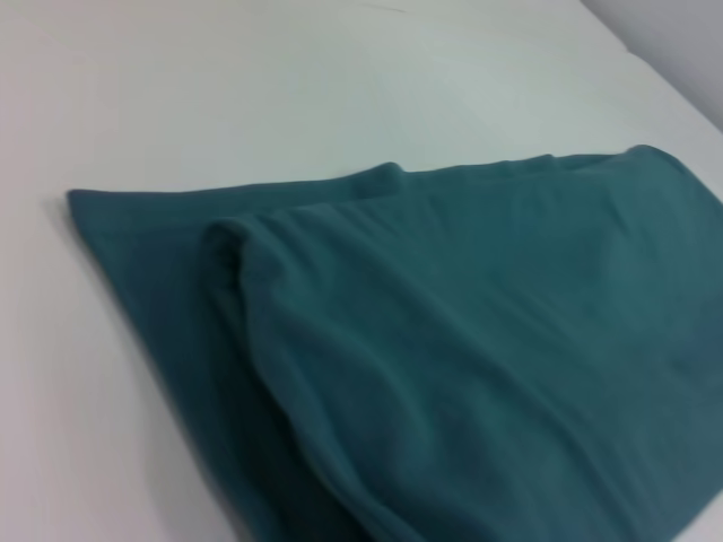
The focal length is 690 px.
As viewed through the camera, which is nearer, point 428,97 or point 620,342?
point 620,342

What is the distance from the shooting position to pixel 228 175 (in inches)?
13.01

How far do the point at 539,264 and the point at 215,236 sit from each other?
19.4 cm

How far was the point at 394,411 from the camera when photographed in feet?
0.804

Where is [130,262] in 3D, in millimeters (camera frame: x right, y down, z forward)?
(-85, -5, 263)

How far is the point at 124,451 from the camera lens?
216mm

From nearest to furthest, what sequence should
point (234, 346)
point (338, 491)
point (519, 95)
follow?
point (338, 491) → point (234, 346) → point (519, 95)

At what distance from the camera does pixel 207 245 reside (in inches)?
10.93

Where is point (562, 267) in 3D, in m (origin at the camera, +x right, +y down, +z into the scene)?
(0.119, -0.005, 0.393)

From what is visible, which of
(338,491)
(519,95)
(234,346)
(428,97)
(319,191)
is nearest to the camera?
(338,491)

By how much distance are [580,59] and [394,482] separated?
0.665 metres

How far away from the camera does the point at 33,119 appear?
11.52 inches

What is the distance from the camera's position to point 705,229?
1.815 ft

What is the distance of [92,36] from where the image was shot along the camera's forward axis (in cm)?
35.2

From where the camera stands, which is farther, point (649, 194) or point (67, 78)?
point (649, 194)

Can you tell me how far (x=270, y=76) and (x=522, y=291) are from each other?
7.74 inches

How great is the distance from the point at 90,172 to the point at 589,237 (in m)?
0.297

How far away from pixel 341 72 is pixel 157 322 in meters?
0.267

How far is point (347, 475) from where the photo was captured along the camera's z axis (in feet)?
0.734

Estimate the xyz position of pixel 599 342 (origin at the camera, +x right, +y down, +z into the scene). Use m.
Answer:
(0.127, 0.035, 0.358)

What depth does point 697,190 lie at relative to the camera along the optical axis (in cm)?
56.9

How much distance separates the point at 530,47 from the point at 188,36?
1.387ft
